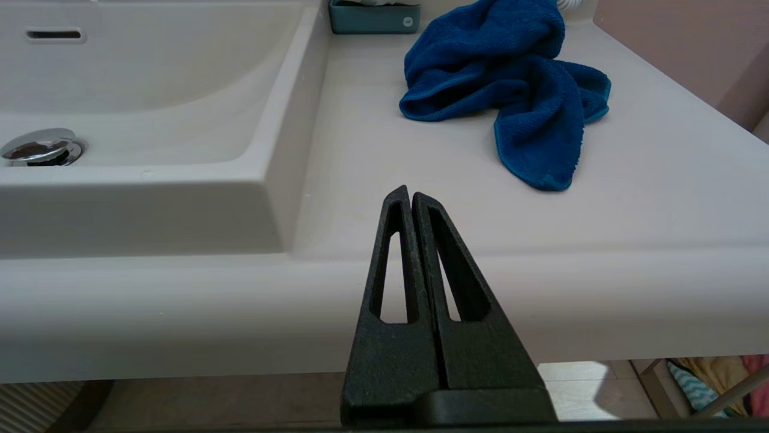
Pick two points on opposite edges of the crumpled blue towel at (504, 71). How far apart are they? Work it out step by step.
Real size ~ 17.6 cm
Edges: (425, 28), (594, 121)
Size in pixels = sqrt((594 - 425)**2 + (121 - 28)**2) = 193 px
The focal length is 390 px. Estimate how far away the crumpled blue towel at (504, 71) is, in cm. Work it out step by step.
Distance = focal length * real size / size in pixels = 390 * 17.6 / 193 = 35.6 cm
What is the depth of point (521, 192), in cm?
27.7
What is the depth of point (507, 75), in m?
0.335
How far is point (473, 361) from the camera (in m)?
0.074
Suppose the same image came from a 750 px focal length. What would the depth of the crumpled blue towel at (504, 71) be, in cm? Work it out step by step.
Distance = focal length * real size / size in pixels = 750 * 17.6 / 193 = 68.4 cm
